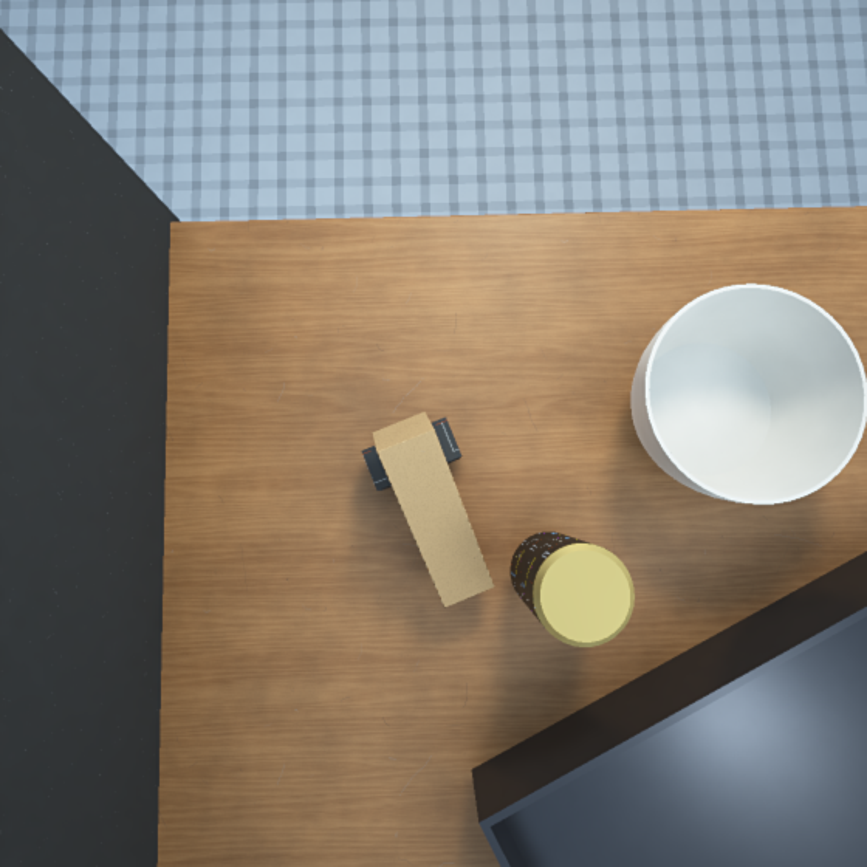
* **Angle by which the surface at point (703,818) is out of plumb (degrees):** 90
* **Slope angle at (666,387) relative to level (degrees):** 0
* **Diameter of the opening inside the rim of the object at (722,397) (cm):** 15.5
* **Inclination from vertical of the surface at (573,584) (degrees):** 90
